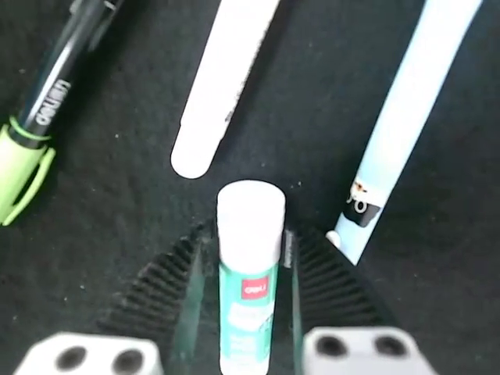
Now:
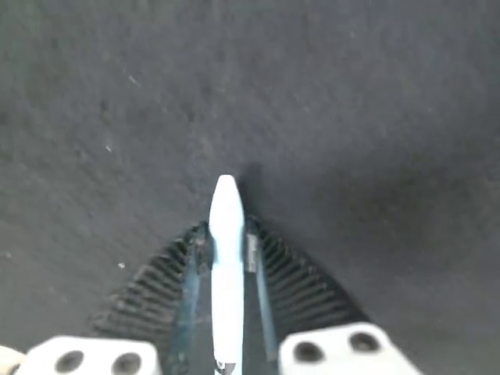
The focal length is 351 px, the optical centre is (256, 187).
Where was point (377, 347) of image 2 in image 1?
on the gripper
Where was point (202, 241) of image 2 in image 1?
on the gripper
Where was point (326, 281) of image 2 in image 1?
on the gripper
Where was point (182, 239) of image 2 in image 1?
on the gripper
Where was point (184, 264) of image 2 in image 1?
on the gripper
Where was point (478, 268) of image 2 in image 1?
out of view
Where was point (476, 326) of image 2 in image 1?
out of view
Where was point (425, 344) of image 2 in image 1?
out of view
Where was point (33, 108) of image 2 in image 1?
hidden
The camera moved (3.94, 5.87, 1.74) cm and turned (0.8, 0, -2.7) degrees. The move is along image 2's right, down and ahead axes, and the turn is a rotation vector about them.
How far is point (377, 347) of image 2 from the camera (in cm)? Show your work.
Match in image 1: it moves with the camera, so can't triangulate
Estimated depth ≈ 7.7 cm
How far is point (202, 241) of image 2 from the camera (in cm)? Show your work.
Match in image 1: it moves with the camera, so can't triangulate
Estimated depth ≈ 11.8 cm
